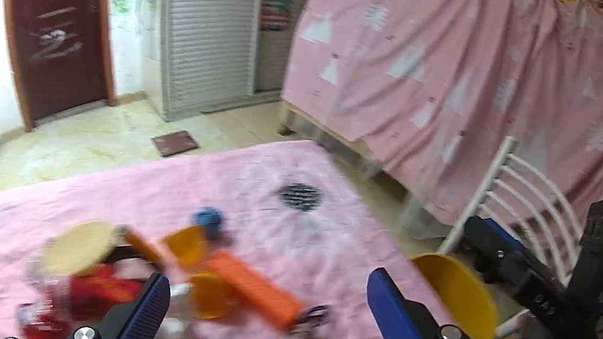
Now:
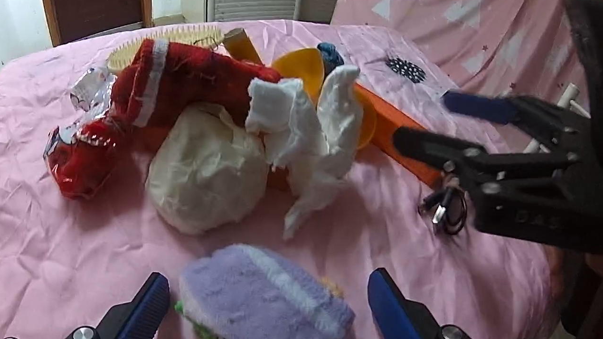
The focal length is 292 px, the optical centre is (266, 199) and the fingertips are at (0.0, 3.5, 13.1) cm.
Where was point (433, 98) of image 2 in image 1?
[321, 227]
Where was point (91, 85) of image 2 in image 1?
[38, 270]
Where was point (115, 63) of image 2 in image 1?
[50, 260]
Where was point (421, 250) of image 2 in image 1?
out of view
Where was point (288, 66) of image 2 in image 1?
[172, 243]
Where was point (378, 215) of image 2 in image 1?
out of view
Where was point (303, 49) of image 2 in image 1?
[184, 227]
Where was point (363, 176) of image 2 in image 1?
[221, 337]
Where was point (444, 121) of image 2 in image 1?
[322, 258]
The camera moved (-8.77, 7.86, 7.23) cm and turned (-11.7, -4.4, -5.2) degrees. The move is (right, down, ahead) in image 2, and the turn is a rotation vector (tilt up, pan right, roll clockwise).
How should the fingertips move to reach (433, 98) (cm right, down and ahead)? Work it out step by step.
In image 1: (321, 227)
Lens distortion: too large to triangulate
Estimated depth ≈ 25.5 cm
Right of the camera ≈ 17.5 cm
Down from the camera ≈ -10.6 cm
From the fingertips = (right, down, depth) − fingertips = (17.5, -10.6, 25.5) − (0.0, 3.5, 13.1) = (17.5, -14.1, 12.4) cm
Between the fingers? no
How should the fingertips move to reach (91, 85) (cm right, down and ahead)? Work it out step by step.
In image 1: (38, 270)
Lens distortion: too large to triangulate
Estimated depth ≈ 15.4 cm
Right of the camera ≈ -11.3 cm
Down from the camera ≈ -7.4 cm
From the fingertips = (right, down, depth) − fingertips = (-11.3, -7.4, 15.4) − (0.0, 3.5, 13.1) = (-11.3, -10.9, 2.3) cm
Between the fingers? no
